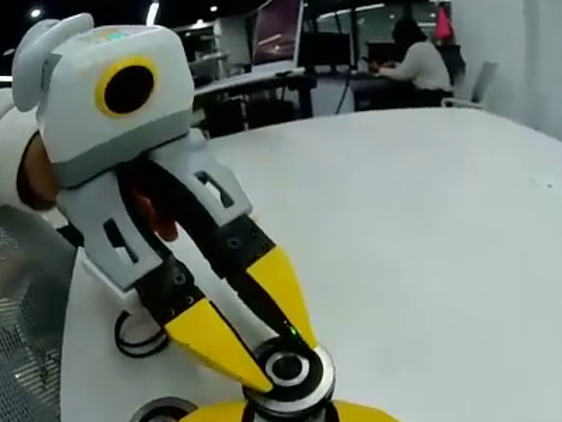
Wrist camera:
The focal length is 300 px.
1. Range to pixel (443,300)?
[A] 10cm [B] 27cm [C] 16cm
C
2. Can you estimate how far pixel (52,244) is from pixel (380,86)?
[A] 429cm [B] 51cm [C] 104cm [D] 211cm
D
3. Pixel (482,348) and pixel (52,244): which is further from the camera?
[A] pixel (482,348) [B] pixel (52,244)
B
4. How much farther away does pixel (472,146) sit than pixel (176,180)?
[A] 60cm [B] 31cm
B
